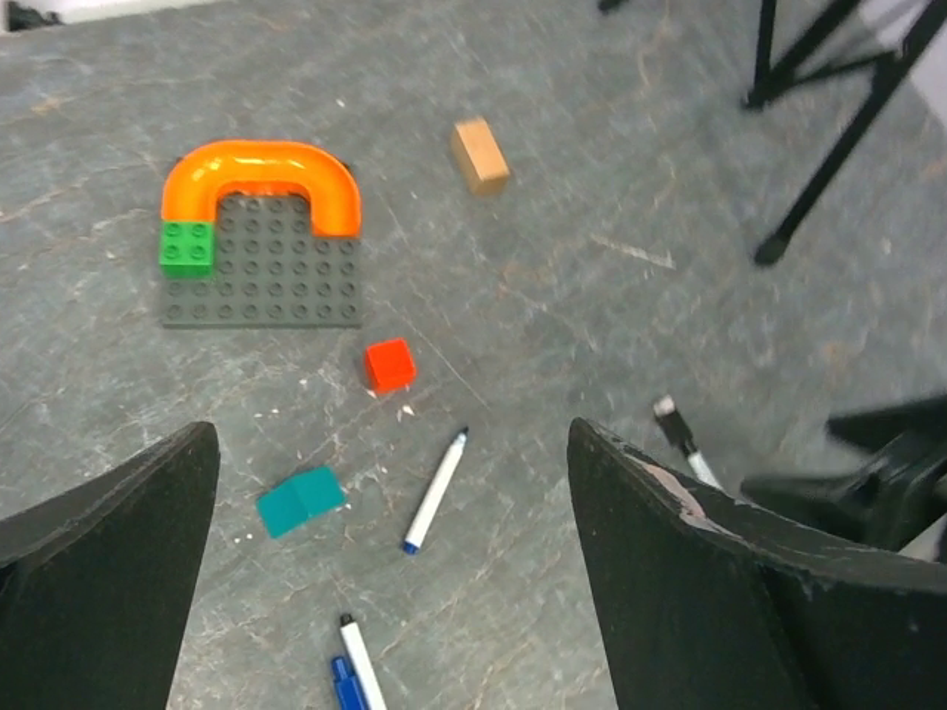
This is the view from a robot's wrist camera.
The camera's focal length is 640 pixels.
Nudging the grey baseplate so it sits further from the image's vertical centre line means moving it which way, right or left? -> left
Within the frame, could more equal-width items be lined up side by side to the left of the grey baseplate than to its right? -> no
